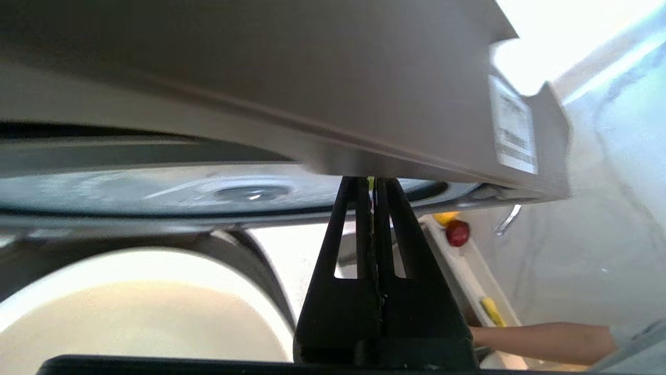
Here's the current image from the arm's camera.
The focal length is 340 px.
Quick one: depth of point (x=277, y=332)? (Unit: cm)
approx. 31.8 cm
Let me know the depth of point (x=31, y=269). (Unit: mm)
approx. 228 mm
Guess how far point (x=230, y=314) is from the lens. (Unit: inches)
approx. 12.0 in
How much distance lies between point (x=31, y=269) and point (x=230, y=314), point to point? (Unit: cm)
approx. 14.7 cm
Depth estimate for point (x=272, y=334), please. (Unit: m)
approx. 0.317 m
